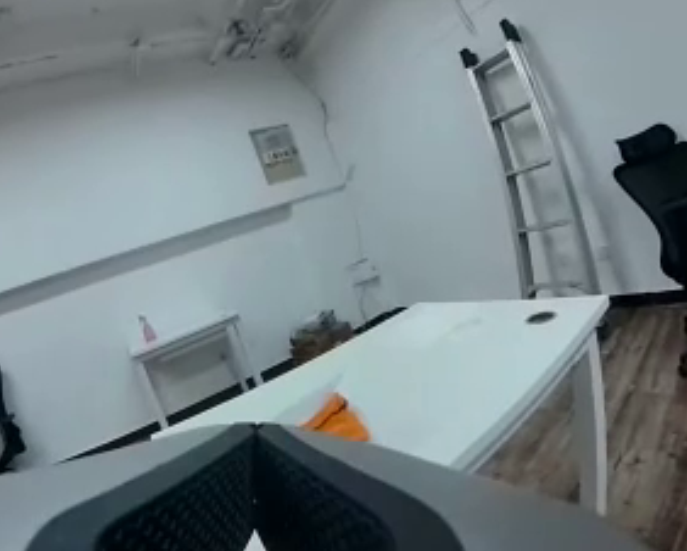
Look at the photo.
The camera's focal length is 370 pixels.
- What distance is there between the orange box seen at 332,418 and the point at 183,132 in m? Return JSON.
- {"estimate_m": 2.64}
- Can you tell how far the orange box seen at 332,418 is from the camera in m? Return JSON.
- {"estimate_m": 0.50}
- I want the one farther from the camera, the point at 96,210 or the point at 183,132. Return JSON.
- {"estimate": "point at 183,132"}
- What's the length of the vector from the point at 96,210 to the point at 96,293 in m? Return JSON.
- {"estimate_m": 0.58}
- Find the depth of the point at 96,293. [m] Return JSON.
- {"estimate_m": 2.12}
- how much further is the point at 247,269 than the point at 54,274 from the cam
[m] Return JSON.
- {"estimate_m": 0.84}
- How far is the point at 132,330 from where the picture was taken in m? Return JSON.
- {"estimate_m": 2.26}
